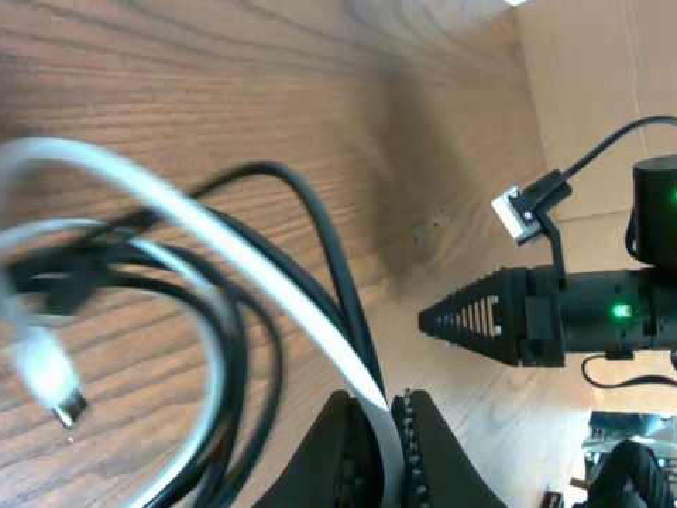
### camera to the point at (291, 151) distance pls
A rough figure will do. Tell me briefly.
In this image, the depth of the point at (291, 151) is roughly 33 cm.

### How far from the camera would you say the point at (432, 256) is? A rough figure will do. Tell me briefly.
From where the picture was taken, the point at (432, 256) is about 46 cm away.

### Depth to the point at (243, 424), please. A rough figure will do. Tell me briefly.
From the lens, the point at (243, 424) is about 27 cm away.

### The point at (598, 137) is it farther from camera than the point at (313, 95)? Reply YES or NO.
YES

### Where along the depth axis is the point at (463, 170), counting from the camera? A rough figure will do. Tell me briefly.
The point at (463, 170) lies at roughly 55 cm from the camera.

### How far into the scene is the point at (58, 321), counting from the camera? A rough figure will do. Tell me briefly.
The depth of the point at (58, 321) is 21 cm.

